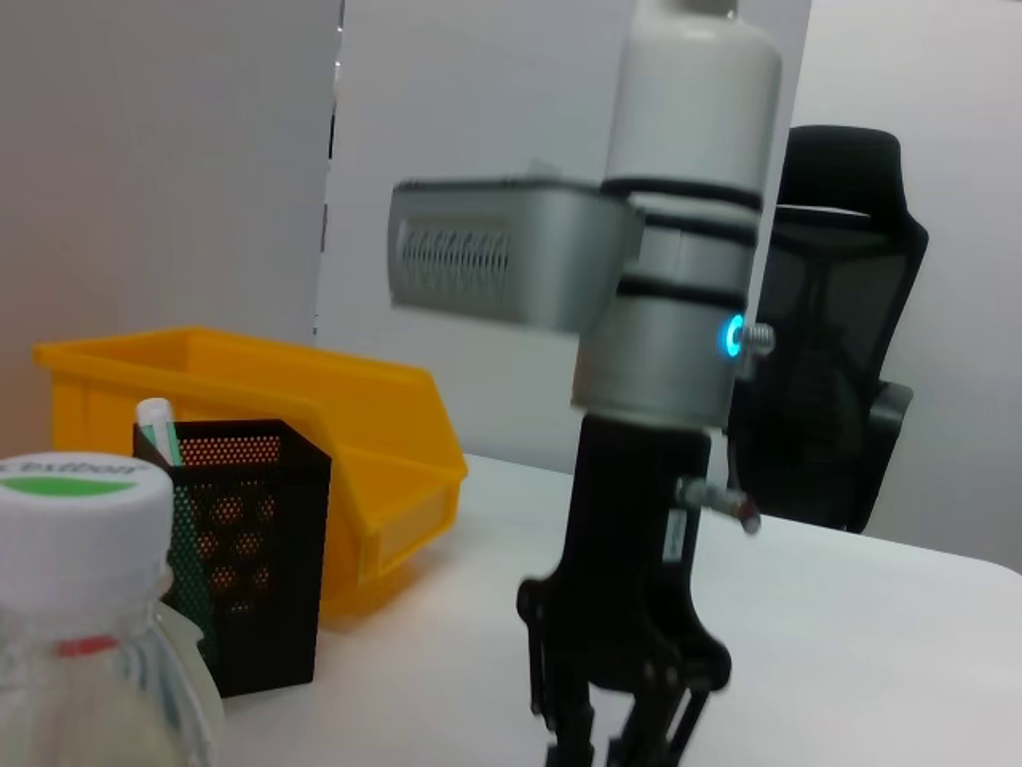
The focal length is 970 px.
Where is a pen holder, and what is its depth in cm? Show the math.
Position in the image: (249, 544)
Edges: (231, 421), (234, 696)
Size in pixels = √((234 − 231)² + (696 − 421)²) = 275 px
True size ≈ 12.9 cm
Depth = focal length × true size / size in pixels = 970 × 12.9 / 275 = 45.5 cm
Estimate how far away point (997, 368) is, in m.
2.436
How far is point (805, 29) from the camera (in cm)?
80.8
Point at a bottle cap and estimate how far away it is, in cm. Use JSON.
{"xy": [72, 497], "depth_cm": 15.4}
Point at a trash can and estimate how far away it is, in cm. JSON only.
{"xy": [320, 416], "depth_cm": 48.8}
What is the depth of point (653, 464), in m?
0.308
